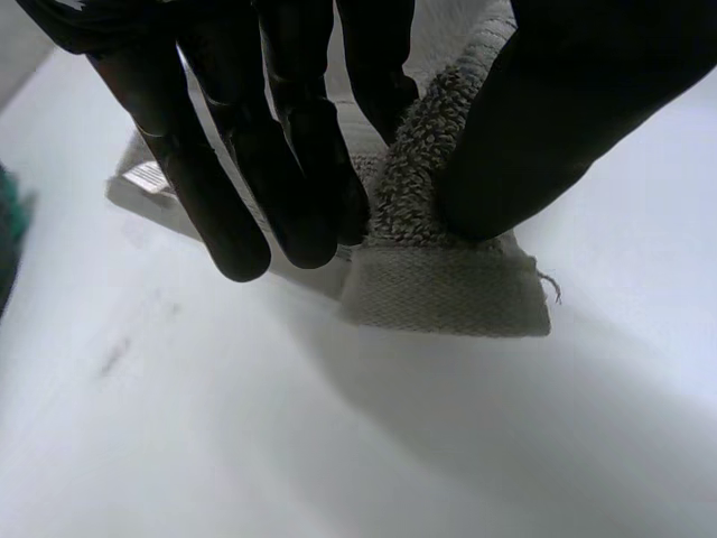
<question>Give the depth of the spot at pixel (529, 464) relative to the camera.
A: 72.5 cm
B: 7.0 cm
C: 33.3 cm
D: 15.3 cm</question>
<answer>D</answer>
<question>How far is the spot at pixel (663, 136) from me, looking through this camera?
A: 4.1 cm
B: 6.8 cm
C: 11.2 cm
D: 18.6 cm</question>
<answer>D</answer>
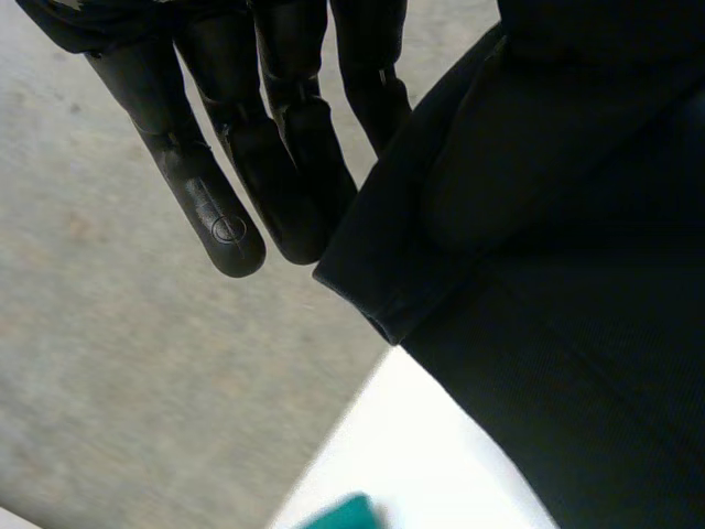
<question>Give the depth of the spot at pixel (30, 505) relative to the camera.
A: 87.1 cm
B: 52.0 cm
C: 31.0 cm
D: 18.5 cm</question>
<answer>B</answer>
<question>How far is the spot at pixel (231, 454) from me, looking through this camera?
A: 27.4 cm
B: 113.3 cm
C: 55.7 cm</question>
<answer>C</answer>
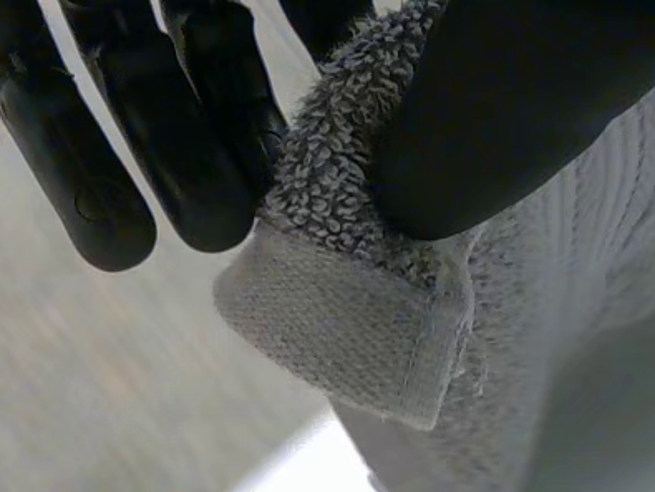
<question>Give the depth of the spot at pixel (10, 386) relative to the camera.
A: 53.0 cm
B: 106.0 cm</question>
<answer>A</answer>
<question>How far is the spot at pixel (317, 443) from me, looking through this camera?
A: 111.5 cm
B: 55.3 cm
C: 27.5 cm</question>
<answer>B</answer>
